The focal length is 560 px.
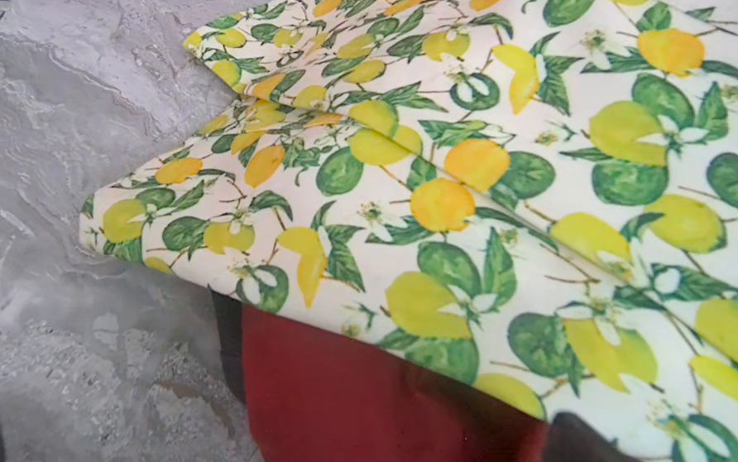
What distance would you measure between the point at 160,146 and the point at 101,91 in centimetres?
5.9

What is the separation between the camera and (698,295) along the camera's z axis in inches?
7.54

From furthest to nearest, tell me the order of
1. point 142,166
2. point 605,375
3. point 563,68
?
point 142,166 → point 563,68 → point 605,375

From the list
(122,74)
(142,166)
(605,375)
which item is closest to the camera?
(605,375)

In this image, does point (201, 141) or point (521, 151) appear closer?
point (521, 151)

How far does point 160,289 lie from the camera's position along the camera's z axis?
0.855 feet

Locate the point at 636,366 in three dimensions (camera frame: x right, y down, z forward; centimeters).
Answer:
(7.4, 3.4, 18.4)

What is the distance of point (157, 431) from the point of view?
0.231 metres

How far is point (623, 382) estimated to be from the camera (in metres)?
0.182

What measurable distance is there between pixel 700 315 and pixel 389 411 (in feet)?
0.317

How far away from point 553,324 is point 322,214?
0.269ft

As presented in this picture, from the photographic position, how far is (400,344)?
18.5 cm

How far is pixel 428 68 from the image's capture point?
0.798 feet

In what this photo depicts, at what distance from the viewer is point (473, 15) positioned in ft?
0.845

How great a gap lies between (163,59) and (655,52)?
0.268 m

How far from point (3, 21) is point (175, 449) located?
29.5 centimetres

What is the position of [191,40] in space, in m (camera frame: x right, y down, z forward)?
(-0.115, -0.114, 0.335)

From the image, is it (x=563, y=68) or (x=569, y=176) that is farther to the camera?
(x=563, y=68)

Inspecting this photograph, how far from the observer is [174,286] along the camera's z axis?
0.263m

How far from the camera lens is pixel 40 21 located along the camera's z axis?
338mm

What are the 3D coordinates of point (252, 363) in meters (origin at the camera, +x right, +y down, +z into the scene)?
(-0.042, 0.042, 0.200)

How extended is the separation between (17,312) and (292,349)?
14.3 cm

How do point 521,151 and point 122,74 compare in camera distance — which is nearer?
point 521,151
